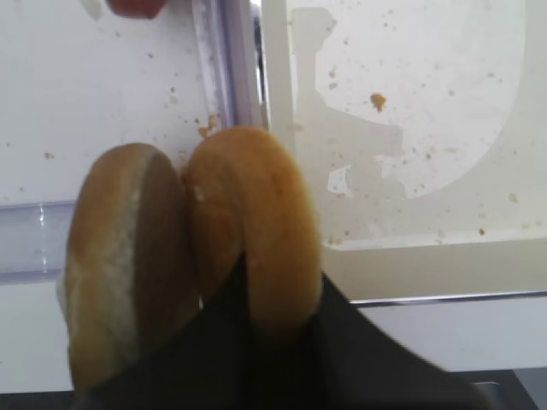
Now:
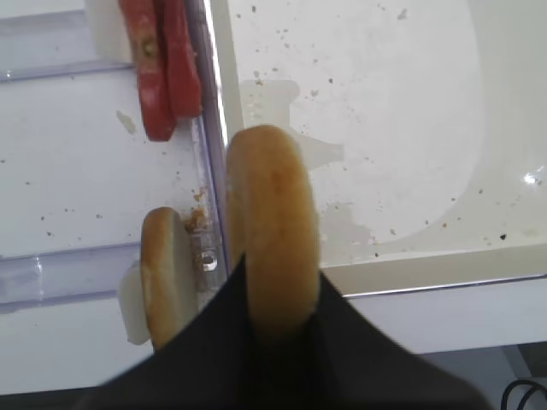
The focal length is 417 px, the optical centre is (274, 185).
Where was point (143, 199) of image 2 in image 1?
[118, 131]
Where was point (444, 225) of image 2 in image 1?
out of view
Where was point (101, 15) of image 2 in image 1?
out of view
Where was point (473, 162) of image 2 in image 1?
out of view
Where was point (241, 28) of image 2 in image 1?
out of view
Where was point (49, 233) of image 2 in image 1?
out of view
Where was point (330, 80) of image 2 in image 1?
out of view
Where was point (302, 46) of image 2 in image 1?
out of view
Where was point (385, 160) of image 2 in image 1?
[520, 77]
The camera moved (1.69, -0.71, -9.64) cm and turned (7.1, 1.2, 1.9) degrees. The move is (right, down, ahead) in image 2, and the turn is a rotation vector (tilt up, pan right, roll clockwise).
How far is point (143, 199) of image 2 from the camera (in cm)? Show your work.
In image 1: (118, 131)
Lens distortion: small
Corrected for the turn = (118, 131) rotated by (-7.1, -1.2, -1.9) degrees = (108, 188)
Parallax in x = 108 - 143 = -35 px
Pixels from centre = 108 - 274 = -166 px
Depth = (focal length · move right - pixels from centre · move ahead) / parallax = (417 · 1.69 - (-166) · (-9.64)) / (-35) = (704.73 - 1600.24) / (-35) = -895.51 / (-35) = 25.6 cm
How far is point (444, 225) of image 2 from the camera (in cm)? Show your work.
In image 1: out of view, so can't triangulate
Estimated depth ≈ 26.4 cm
